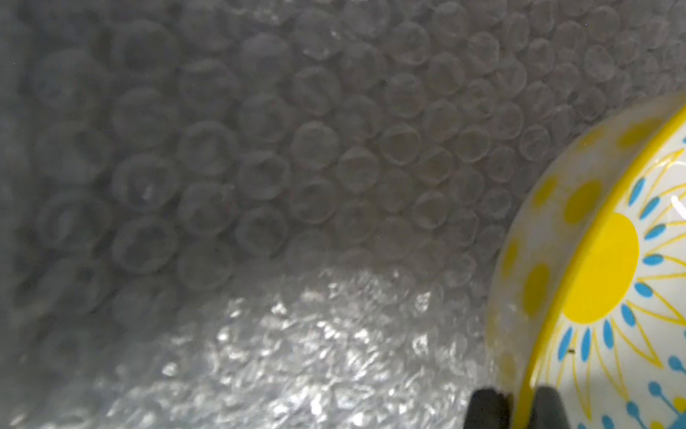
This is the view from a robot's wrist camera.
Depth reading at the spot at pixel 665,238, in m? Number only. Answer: 0.135
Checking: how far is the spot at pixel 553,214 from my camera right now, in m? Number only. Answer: 0.086
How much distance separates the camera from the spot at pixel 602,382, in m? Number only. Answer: 0.139
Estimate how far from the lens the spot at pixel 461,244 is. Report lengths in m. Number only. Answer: 0.134
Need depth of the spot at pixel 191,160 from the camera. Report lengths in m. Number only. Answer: 0.109
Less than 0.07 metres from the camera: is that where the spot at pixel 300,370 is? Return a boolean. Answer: False
